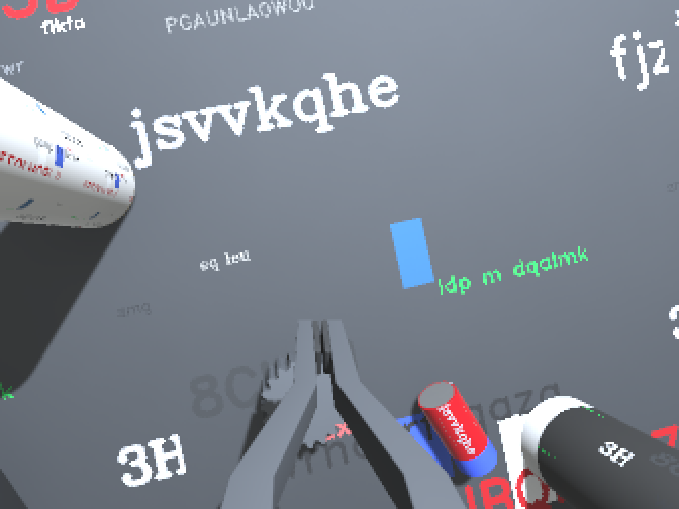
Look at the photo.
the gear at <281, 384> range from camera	8 inches
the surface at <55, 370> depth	8 inches
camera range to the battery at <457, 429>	9 inches
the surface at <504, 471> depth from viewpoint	10 inches
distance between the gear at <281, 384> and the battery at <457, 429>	4 inches
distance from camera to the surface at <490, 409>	10 inches
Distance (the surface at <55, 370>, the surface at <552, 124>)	14 inches
